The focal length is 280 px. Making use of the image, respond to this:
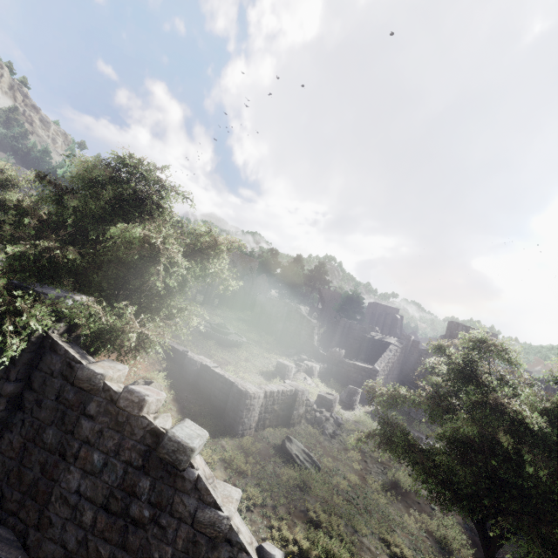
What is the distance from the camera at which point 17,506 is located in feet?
19.3

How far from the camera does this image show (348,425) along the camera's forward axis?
2058 centimetres

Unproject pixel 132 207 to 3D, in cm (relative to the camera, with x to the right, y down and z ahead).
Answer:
(-463, -224, 880)

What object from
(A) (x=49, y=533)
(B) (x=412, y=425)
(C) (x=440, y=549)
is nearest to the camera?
(A) (x=49, y=533)

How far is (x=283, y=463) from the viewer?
1435 cm

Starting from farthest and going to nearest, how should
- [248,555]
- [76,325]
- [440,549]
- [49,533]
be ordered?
[440,549], [76,325], [49,533], [248,555]

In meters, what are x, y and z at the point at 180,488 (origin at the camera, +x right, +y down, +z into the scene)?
(-1.92, 4.11, 5.47)

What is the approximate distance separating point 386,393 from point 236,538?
7428 millimetres

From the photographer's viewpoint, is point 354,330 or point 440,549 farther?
point 354,330

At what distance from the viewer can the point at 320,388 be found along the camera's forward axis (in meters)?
27.9

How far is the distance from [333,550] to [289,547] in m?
1.61

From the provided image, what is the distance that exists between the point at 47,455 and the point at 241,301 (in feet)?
142

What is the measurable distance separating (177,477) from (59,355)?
3.79 metres

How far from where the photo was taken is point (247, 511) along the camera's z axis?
415 inches

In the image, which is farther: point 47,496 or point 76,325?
point 76,325

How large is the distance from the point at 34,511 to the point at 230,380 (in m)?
10.8

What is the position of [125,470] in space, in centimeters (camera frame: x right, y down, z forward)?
(-313, 390, 568)

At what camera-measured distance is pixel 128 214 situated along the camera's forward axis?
8.95 meters

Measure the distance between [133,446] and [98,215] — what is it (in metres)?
7.01

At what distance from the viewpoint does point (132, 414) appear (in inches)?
228

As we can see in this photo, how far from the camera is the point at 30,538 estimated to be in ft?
18.8

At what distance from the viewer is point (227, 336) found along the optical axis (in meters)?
30.0

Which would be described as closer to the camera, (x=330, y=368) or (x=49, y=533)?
(x=49, y=533)
